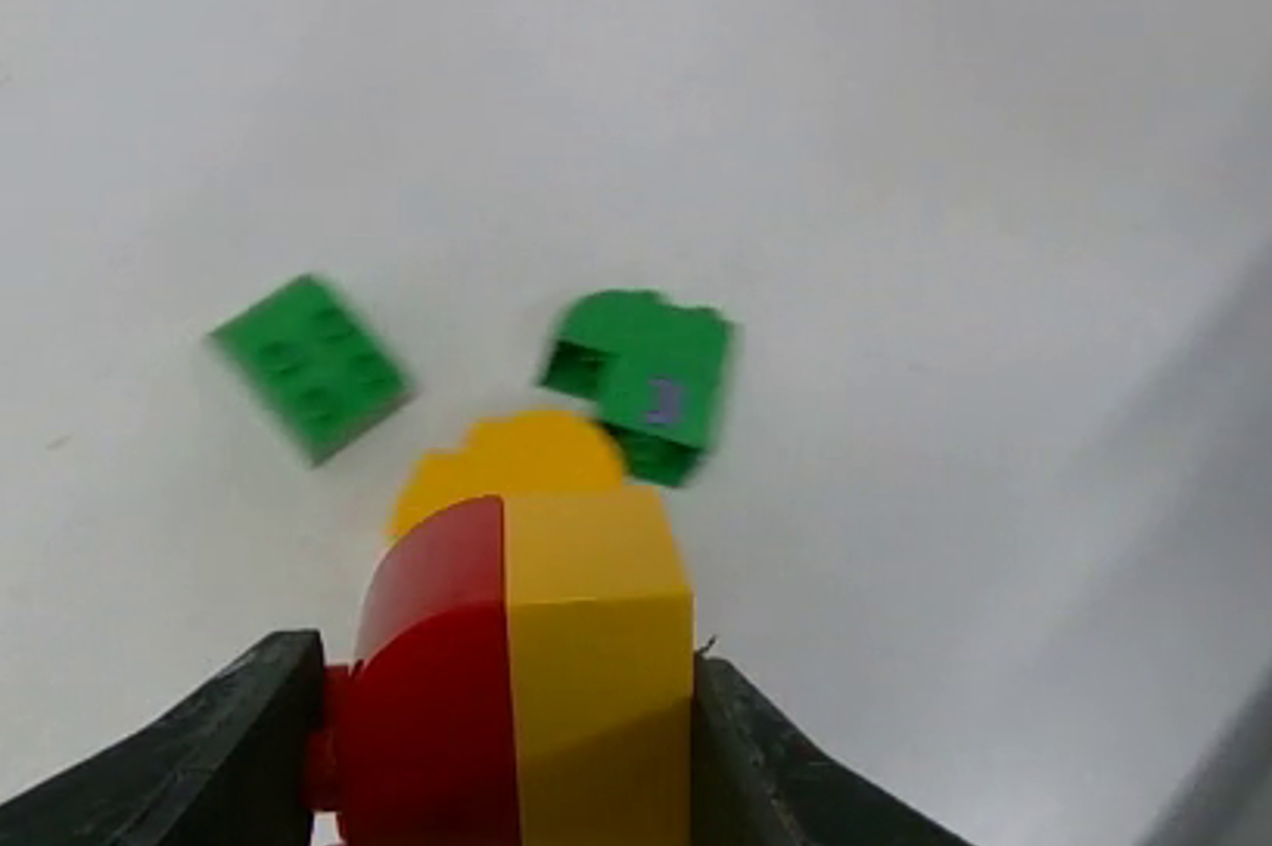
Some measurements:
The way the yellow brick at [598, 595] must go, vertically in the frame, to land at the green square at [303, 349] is up.
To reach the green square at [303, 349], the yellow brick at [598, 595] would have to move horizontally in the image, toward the left.
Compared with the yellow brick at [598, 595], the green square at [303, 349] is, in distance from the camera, farther.
